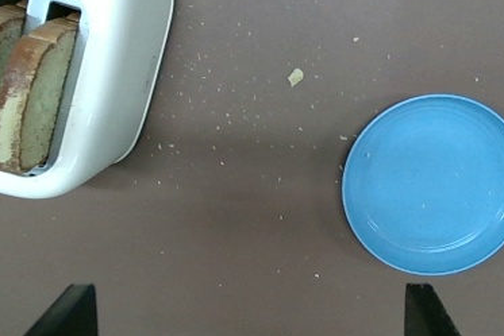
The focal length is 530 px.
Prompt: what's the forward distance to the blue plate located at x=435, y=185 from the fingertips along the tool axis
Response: Estimated 39.9 cm.

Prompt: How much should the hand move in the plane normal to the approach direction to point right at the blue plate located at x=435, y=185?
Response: Shift 17.2 cm right and 6.8 cm down.

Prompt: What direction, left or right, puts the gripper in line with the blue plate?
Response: I'm going with right.

